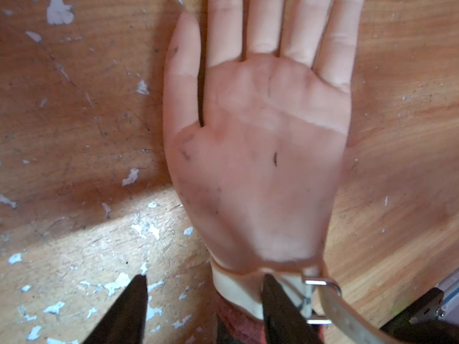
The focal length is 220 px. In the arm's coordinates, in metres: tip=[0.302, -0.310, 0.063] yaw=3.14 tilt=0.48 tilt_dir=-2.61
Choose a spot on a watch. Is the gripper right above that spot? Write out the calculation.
Watch: at (237, 286)
Where the gripper would land: (172, 232)
Offset right in the picture: about 0.020 m
Offset up in the picture: about -0.010 m
Picture right, in the arm's axes = (cos(yaw), sin(yaw)) = (cos(3.14), sin(3.14)) = (-1.000, 0.002)
Picture up, in the arm's axes = (-sin(yaw), cos(yaw)) = (-0.002, -1.000)
Move = offset right * picture right + offset up * picture up = 0.020 * (-1.000, 0.002) + (-0.010) * (-0.002, -1.000) = (-0.020, 0.010) m
Goal = tip + move = (0.302, -0.310) + (-0.020, 0.010) = (0.282, -0.300) m
Distance to move = sqrt((-0.020)^2 + 0.010^2) = 0.022 m
Lined up (within 0.02 m)? 0.022 >= 0.02, so no
